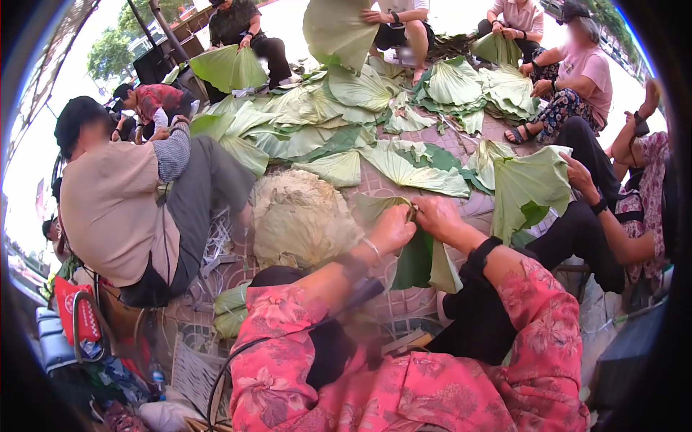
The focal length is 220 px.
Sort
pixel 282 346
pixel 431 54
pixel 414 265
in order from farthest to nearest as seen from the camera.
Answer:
1. pixel 431 54
2. pixel 414 265
3. pixel 282 346

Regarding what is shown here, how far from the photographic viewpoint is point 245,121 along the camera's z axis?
833mm

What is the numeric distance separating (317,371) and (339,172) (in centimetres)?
80.4

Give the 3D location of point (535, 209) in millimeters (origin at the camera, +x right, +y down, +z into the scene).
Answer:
(654, 7, 528)

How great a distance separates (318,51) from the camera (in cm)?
84.8

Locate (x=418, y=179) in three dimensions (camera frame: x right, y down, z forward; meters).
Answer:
(0.308, -0.111, 0.842)

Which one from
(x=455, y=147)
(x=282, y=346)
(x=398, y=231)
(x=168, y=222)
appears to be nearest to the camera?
(x=282, y=346)

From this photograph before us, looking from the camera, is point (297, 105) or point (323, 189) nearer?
point (323, 189)

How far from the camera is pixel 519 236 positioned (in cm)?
64.1

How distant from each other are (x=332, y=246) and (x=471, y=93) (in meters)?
1.055

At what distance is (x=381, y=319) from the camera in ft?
2.168

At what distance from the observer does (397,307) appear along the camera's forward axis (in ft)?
2.190

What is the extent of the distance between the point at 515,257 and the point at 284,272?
1.228 feet

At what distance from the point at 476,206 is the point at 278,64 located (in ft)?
4.629

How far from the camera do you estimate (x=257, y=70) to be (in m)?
1.122

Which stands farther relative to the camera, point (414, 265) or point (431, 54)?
point (431, 54)

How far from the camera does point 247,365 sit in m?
0.187

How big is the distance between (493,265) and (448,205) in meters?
0.140

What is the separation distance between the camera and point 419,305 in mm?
653

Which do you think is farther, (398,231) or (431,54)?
(431,54)

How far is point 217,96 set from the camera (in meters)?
1.239

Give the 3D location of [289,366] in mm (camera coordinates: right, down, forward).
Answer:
(-59, 183, 202)

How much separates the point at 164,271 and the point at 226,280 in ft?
1.299
